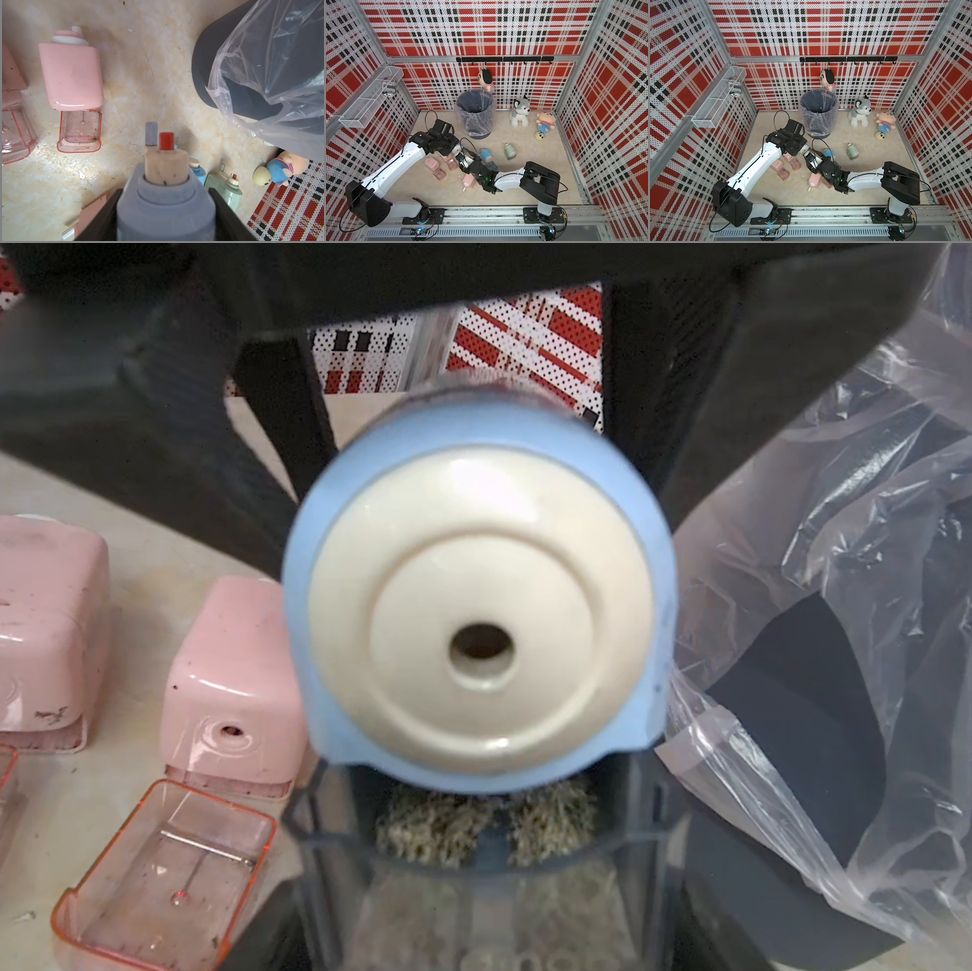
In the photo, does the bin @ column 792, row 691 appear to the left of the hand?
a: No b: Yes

a

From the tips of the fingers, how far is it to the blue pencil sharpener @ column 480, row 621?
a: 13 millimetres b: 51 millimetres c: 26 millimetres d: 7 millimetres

b

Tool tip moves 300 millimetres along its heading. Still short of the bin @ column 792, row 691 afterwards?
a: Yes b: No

b

